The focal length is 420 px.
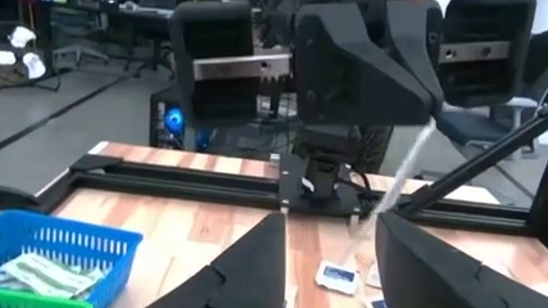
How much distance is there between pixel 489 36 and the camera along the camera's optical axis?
22.4 cm

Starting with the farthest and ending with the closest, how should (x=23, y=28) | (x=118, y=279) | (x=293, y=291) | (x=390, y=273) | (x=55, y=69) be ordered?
1. (x=55, y=69)
2. (x=23, y=28)
3. (x=293, y=291)
4. (x=118, y=279)
5. (x=390, y=273)

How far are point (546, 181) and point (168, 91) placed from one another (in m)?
2.248

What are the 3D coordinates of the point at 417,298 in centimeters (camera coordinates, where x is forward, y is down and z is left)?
(7.7, 2.8, -2.7)

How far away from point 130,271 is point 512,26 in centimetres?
39.8

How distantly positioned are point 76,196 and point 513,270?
0.620m

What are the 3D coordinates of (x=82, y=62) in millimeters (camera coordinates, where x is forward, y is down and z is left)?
(4871, -1047, 2181)

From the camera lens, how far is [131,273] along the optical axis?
1.514 ft

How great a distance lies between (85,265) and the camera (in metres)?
0.443

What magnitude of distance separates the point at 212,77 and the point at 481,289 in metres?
0.168

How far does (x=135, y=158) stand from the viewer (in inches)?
29.22

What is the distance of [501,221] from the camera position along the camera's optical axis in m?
0.646

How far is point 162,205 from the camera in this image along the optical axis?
0.607 metres

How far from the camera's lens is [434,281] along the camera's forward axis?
7.0 cm

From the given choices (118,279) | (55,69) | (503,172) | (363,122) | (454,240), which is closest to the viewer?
(363,122)

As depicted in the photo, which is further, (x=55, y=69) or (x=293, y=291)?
(x=55, y=69)

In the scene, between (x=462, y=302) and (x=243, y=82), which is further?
(x=243, y=82)

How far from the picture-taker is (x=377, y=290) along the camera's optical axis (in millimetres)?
479

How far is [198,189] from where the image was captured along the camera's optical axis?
63.4 centimetres

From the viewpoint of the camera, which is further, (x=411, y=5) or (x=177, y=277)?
(x=177, y=277)

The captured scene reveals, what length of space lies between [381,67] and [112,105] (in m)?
3.965

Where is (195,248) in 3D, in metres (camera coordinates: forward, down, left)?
(0.518, 0.117, 0.096)

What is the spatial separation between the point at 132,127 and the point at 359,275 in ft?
10.269
